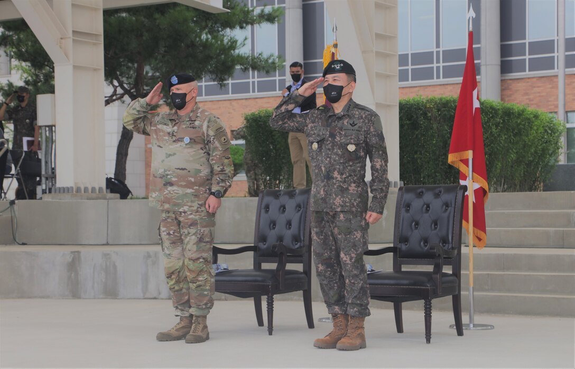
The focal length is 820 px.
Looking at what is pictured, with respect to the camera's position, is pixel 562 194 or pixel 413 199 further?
pixel 562 194

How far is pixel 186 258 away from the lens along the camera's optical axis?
5953mm

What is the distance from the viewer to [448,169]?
1176cm

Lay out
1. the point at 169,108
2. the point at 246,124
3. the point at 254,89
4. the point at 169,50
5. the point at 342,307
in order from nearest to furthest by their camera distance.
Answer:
the point at 342,307 → the point at 246,124 → the point at 169,50 → the point at 169,108 → the point at 254,89

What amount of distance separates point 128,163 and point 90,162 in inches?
792

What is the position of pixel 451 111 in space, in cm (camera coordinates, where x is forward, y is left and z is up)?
(1189, -238, 106)

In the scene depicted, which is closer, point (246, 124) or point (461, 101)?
point (461, 101)

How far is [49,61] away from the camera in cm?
1599

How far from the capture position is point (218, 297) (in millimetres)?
9141

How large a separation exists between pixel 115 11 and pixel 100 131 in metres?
5.21

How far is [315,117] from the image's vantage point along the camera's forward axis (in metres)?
5.73

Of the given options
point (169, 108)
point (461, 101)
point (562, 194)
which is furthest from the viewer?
point (169, 108)

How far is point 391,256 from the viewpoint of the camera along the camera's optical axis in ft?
27.5

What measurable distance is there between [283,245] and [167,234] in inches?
39.0

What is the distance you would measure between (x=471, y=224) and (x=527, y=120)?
6.20 m

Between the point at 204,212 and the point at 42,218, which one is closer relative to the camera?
the point at 204,212

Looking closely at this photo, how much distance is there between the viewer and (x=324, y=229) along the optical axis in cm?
567

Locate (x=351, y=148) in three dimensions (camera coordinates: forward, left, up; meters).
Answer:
(5.55, -0.43, 0.25)

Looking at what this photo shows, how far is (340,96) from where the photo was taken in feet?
18.4

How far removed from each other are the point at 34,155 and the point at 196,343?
7894mm

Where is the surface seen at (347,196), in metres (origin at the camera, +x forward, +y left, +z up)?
(5.53, -0.41, -0.08)

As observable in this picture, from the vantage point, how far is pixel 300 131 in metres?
5.95

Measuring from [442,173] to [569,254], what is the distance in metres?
4.31
